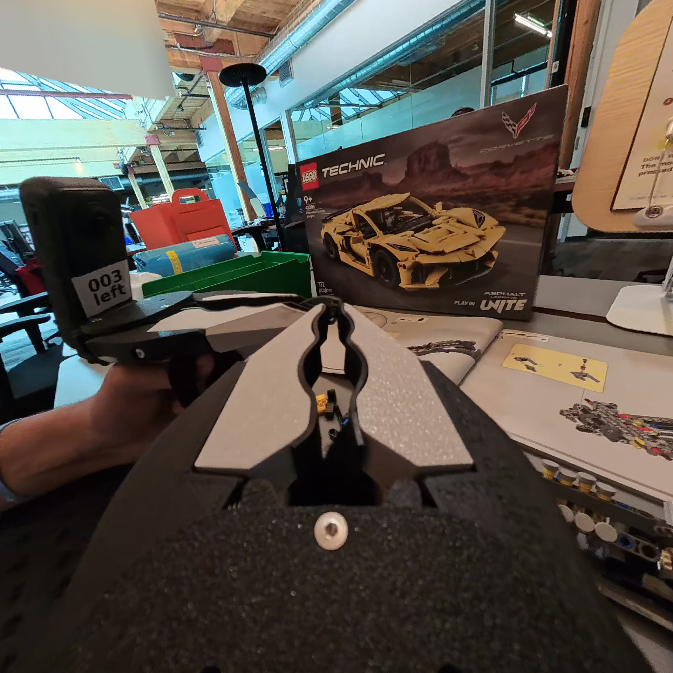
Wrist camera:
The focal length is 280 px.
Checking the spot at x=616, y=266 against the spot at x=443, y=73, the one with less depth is the spot at x=616, y=266.
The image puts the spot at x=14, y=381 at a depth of 1.0 meters.
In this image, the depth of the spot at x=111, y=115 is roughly 4.9 meters.
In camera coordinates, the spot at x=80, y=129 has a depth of 4.6 meters.
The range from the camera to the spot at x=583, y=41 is 1.6 meters.
